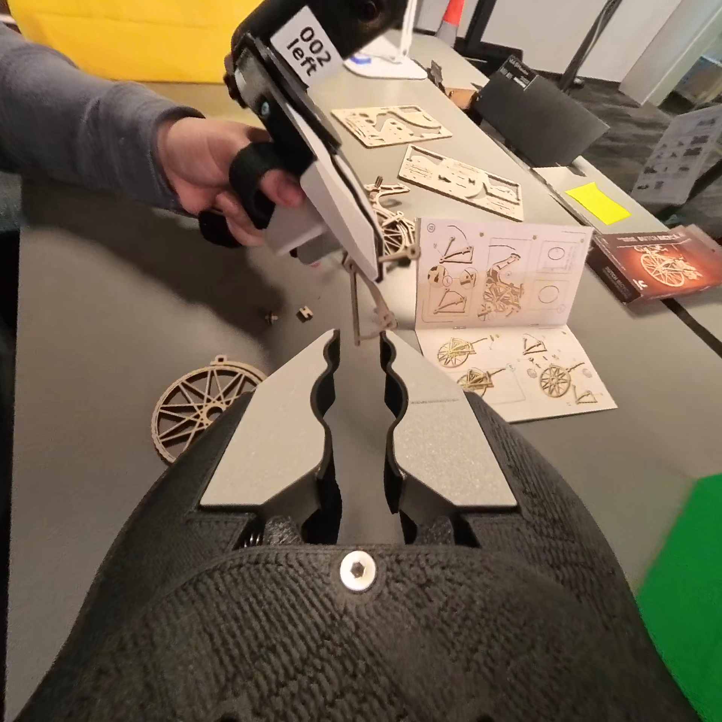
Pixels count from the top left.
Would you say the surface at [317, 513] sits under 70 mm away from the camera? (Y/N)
N.
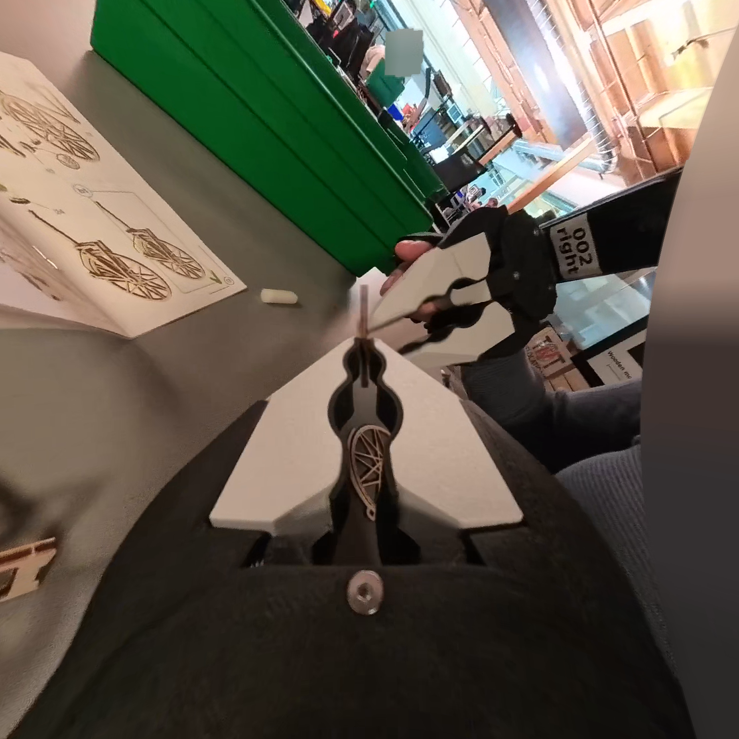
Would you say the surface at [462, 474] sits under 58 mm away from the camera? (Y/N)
N.
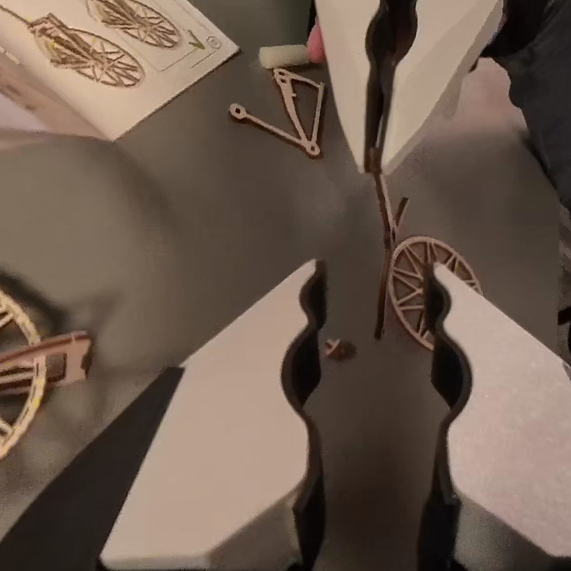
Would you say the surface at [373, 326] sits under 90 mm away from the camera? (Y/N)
N.
